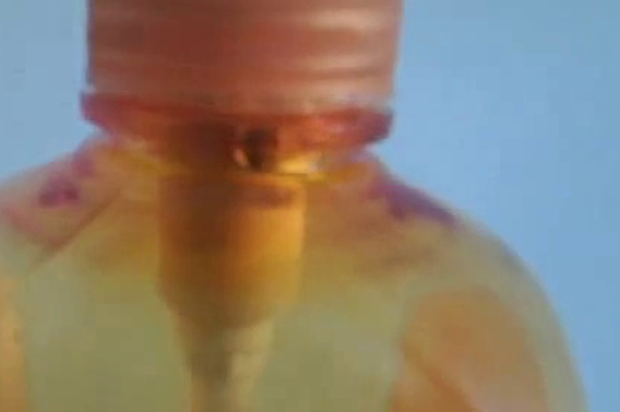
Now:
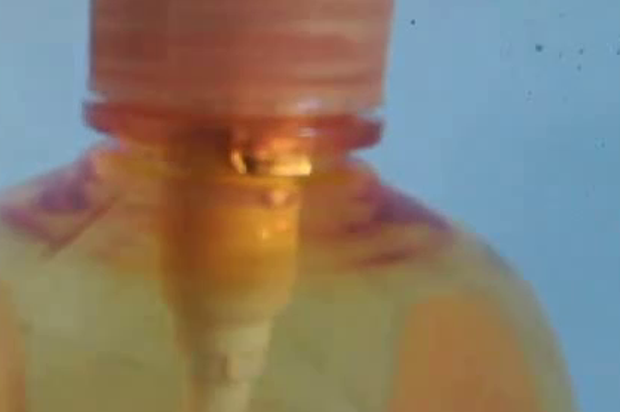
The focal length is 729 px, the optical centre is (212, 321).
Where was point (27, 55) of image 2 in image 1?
out of view
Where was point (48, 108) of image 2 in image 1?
out of view
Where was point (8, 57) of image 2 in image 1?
out of view
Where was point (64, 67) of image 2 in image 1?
out of view
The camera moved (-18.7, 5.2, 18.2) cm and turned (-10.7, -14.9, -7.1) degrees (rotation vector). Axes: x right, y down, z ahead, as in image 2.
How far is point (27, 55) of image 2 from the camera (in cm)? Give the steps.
Same point in image 1: out of view, so can't triangulate
Estimated depth ~ 59.5 cm
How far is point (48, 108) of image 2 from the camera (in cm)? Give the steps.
Same point in image 1: out of view, so can't triangulate
Estimated depth ~ 60.0 cm
